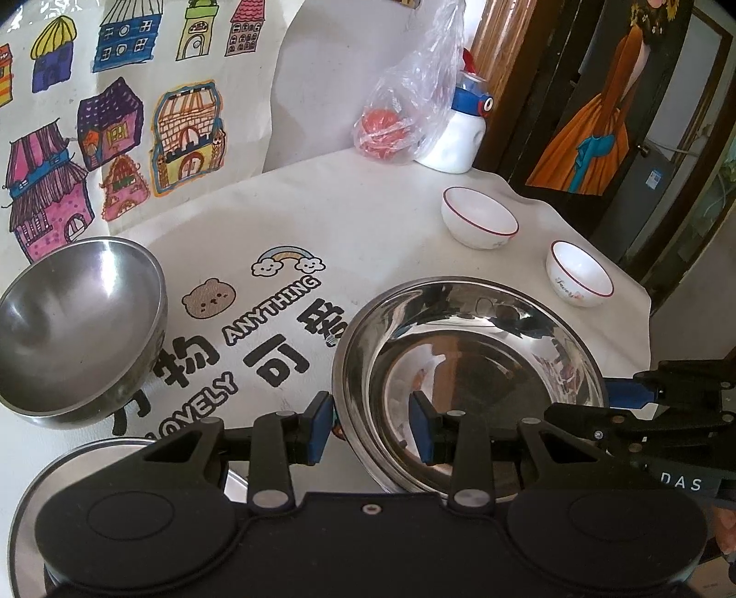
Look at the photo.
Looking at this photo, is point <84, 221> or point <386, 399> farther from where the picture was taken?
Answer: point <84, 221>
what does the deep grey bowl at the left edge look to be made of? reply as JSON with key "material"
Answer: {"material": "metal"}
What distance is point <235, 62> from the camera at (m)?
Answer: roughly 0.241 m
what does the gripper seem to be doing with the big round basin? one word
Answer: Grasping
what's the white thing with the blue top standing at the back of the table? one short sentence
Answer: It's a bottle.
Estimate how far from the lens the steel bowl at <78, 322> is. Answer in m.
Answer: roughly 0.157 m
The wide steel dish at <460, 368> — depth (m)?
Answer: roughly 0.202 m
